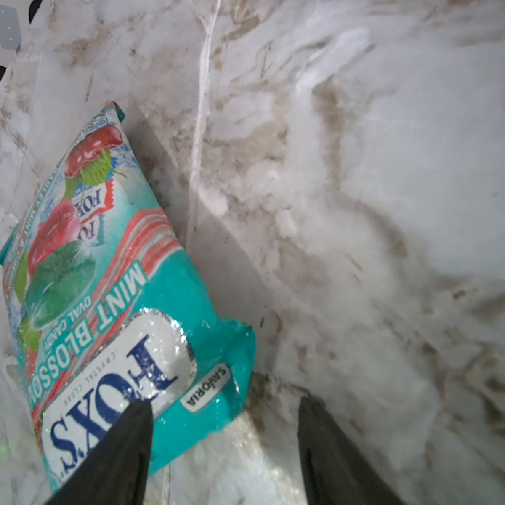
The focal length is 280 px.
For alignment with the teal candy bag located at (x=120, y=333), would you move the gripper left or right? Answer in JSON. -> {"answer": "left"}
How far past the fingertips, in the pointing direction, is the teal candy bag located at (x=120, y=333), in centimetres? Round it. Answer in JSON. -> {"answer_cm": 2}
